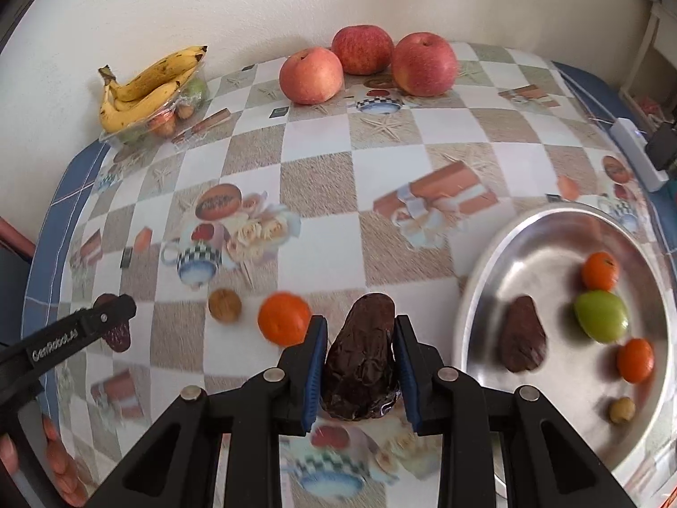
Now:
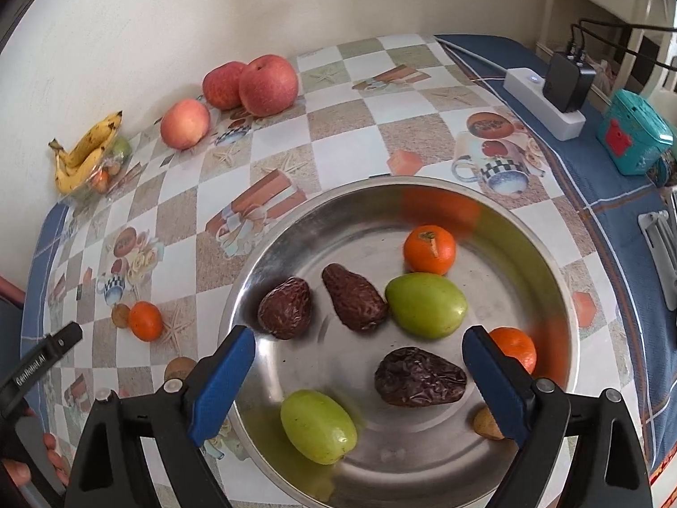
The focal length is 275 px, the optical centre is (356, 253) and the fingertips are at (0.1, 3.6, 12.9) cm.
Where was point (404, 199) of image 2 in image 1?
[586, 226]
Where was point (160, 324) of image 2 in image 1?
[308, 324]
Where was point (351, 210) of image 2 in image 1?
[551, 225]
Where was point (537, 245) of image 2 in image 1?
[657, 279]
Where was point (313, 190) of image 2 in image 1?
[504, 195]
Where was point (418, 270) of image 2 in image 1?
[596, 288]
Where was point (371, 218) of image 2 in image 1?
[557, 235]
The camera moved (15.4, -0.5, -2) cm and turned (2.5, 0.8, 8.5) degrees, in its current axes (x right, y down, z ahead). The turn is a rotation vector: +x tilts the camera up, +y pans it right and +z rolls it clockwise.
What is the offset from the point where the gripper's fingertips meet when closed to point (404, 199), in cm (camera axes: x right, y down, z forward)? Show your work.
Match in image 1: (586, 226)
Lens distortion: too large to triangulate
Depth ≈ 19.8 cm
Right of the camera = (x - centre x) * depth / focal length = (404 - 356) * 19.8 / 275 = 3.5 cm
Down from the camera = (y - centre y) * depth / focal length = (199 - 253) * 19.8 / 275 = -3.9 cm
From the fingertips = (right, down, depth) - fingertips = (3.5, -3.9, 19.8) - (0.1, 3.6, 12.9) = (3.4, -7.5, 6.9) cm
Between the fingers? no
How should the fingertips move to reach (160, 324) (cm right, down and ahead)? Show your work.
Match in image 1: (308, 324)
Lens distortion: too large to triangulate
Depth ≈ 19.8 cm
Right of the camera ≈ -17.9 cm
Down from the camera ≈ 6.5 cm
From the fingertips = (right, down, depth) - fingertips = (-17.9, 6.5, 19.8) - (0.1, 3.6, 12.9) = (-18.0, 2.9, 6.9) cm
Between the fingers? no
